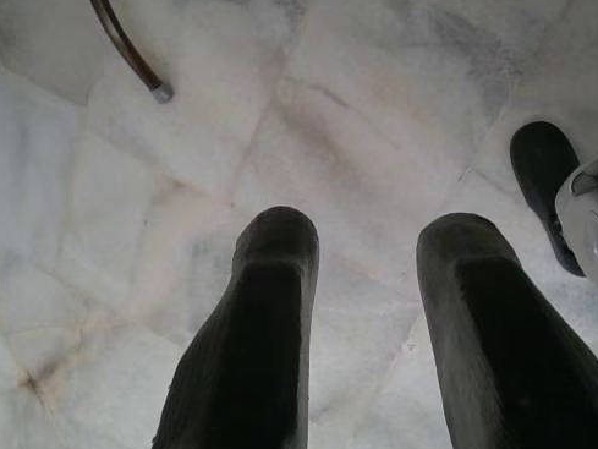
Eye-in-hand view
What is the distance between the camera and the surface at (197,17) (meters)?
It's 0.655 meters away.

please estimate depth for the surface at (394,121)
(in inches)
23.7 inches, roughly.

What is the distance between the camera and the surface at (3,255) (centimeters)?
Around 84.8 centimeters.

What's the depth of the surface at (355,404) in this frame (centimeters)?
Maybe 67.9 centimeters.

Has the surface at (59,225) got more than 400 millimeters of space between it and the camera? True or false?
True.

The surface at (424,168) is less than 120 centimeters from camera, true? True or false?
True.

